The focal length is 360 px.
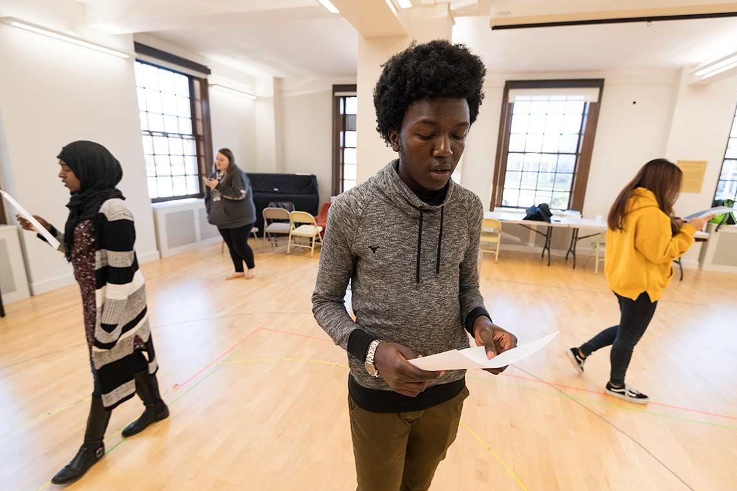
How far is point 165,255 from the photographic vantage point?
5639 millimetres

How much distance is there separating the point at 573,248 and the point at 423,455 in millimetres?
6204

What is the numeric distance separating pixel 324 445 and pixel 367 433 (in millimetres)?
1164

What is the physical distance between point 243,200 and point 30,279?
2375 millimetres

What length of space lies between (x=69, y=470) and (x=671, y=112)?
26.8 ft

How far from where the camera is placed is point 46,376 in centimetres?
251

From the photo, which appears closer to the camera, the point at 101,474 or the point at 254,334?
the point at 101,474

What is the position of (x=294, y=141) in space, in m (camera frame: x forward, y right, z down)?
(7.84, -1.59, -2.27)

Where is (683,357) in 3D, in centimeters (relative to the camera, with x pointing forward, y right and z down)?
(302, 270, 95)

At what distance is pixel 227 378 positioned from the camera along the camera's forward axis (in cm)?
255

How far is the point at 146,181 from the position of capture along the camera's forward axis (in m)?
5.20

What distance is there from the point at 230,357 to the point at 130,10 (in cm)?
401

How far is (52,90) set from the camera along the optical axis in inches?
156

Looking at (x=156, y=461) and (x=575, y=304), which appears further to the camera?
(x=575, y=304)

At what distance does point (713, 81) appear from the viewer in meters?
5.27

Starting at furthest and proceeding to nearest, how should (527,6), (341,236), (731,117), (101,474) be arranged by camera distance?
(731,117)
(527,6)
(101,474)
(341,236)

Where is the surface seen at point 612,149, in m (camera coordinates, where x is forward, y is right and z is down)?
(6.18, 4.26, -1.67)

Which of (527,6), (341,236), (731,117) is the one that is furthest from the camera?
(731,117)

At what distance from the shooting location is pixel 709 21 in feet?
12.3

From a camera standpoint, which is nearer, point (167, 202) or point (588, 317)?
point (588, 317)

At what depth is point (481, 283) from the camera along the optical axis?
4943mm

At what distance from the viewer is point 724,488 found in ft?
5.73

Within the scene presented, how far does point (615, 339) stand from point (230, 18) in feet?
14.9
